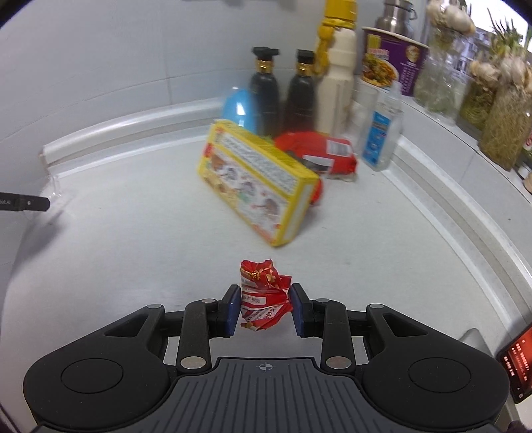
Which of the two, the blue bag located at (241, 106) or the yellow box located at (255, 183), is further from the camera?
blue bag

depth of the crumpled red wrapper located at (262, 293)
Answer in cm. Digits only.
12.5

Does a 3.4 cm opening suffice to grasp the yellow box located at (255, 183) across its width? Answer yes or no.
No.

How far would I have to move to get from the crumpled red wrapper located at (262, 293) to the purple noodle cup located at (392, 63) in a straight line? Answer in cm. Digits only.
40.8

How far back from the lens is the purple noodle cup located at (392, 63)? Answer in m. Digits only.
0.301

